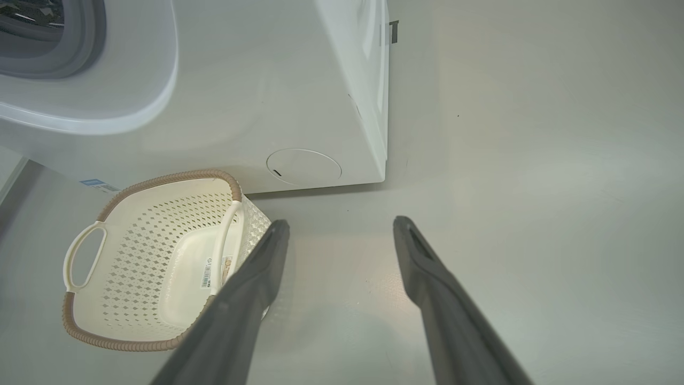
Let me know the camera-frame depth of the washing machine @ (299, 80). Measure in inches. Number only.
9.1

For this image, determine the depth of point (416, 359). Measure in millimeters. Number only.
298

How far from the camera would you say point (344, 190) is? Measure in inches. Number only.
17.1

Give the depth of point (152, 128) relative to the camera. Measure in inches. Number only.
12.4

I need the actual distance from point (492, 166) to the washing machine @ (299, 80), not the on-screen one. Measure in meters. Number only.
0.296

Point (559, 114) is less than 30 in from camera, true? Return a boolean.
true

